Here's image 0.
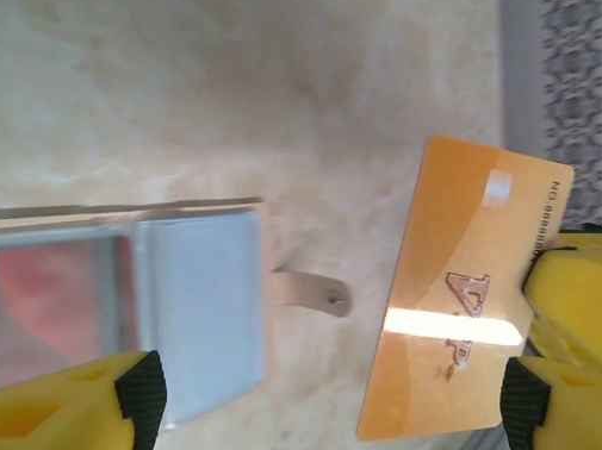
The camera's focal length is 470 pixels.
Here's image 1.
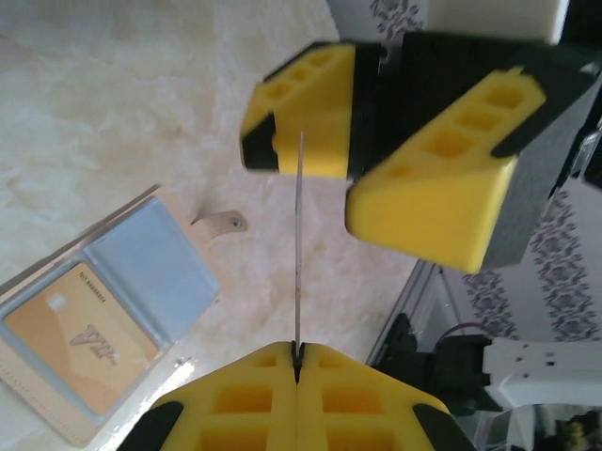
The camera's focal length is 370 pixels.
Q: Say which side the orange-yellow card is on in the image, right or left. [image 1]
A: left
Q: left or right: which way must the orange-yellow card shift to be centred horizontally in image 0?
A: left
